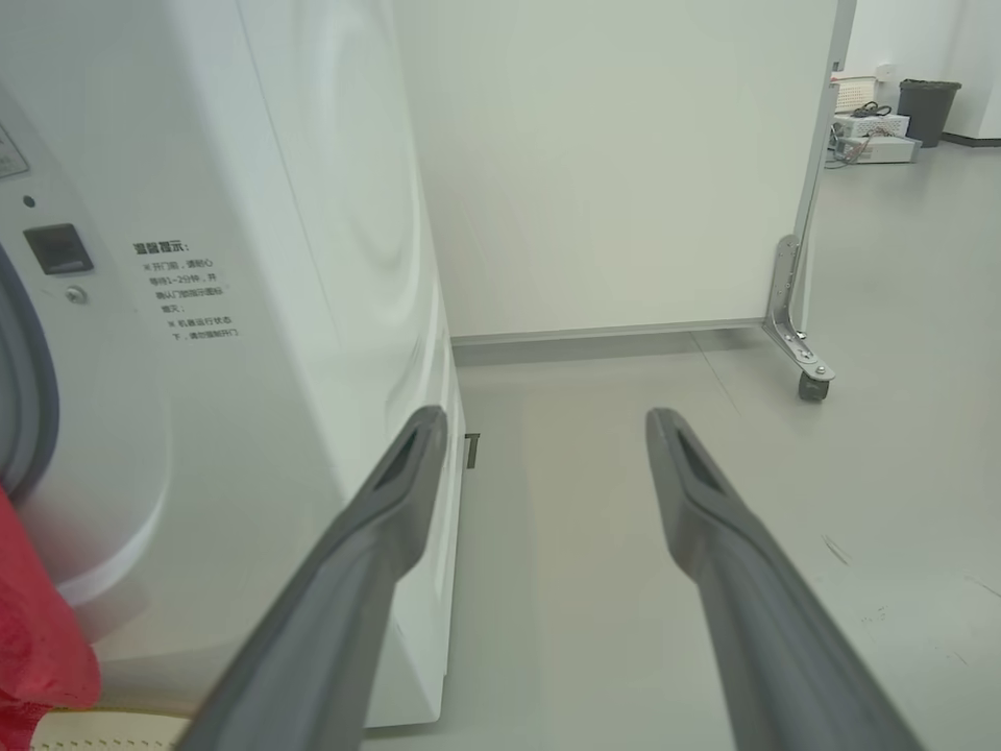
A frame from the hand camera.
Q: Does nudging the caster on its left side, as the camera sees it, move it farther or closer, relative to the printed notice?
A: Farther
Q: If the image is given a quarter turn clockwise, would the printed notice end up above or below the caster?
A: Above
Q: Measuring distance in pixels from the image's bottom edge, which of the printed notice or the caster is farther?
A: The printed notice
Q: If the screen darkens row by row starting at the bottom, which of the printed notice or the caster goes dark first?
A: The caster
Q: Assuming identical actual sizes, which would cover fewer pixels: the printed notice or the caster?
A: The caster
